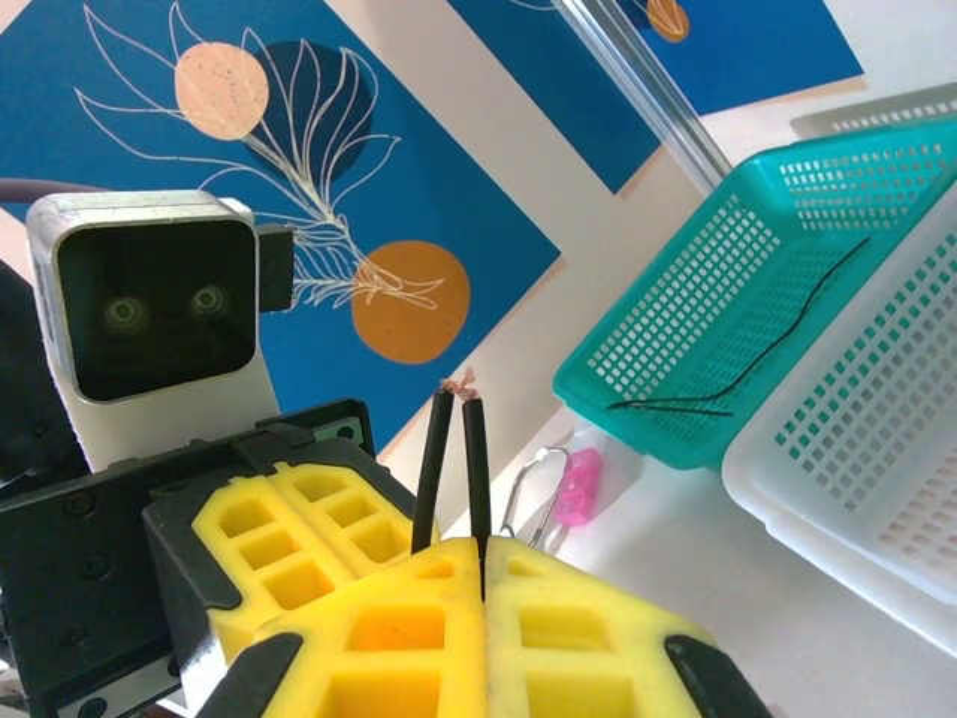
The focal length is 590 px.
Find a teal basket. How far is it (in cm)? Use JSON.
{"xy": [733, 280], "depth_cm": 64.9}
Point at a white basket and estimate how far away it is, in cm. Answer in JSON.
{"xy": [845, 459], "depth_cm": 38.8}
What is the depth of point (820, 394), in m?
0.39
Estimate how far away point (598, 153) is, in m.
0.79
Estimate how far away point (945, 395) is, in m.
0.39
